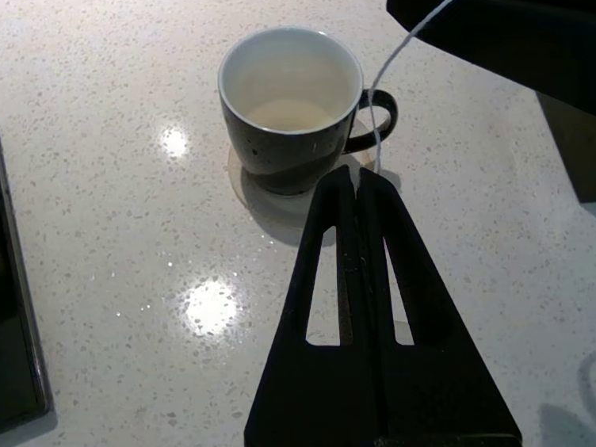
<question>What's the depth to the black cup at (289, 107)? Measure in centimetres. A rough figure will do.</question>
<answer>The black cup at (289, 107) sits about 39 centimetres away.</answer>
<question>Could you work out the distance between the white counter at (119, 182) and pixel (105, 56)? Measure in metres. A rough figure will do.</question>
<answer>It comes to 0.13 metres.</answer>
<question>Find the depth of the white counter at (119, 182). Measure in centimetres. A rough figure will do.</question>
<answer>Depth: 39 centimetres.</answer>
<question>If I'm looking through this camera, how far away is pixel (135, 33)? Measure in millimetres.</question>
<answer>Depth: 464 millimetres.</answer>
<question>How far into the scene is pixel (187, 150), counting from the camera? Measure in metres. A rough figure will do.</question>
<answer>It's about 0.41 metres away.</answer>
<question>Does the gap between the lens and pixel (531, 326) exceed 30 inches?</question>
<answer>No.</answer>
